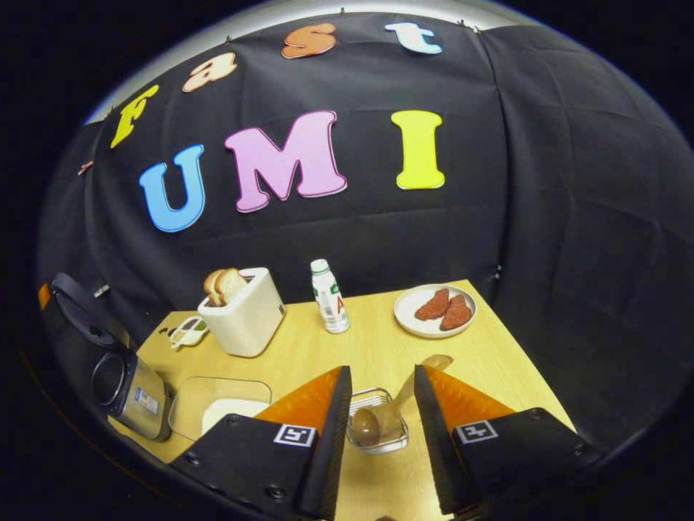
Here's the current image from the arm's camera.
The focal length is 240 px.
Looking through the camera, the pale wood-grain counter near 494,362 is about 356 mm away.
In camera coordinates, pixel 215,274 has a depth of 512 mm.
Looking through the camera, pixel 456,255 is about 823 mm away.
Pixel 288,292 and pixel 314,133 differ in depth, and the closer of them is pixel 314,133.
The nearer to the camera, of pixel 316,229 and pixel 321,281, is pixel 321,281.
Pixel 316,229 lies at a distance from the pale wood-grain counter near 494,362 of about 652 mm.
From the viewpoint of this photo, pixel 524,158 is 612 mm away.
